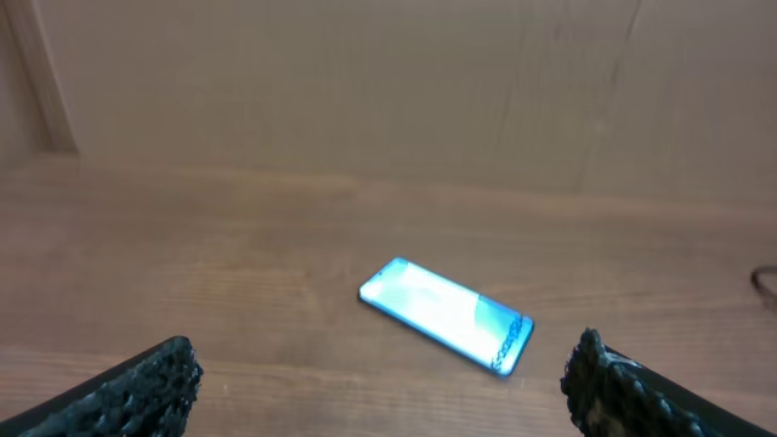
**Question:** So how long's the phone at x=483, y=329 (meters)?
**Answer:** I'd say 0.156 m.

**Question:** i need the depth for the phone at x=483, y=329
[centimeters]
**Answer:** I'd say 35.7 cm.

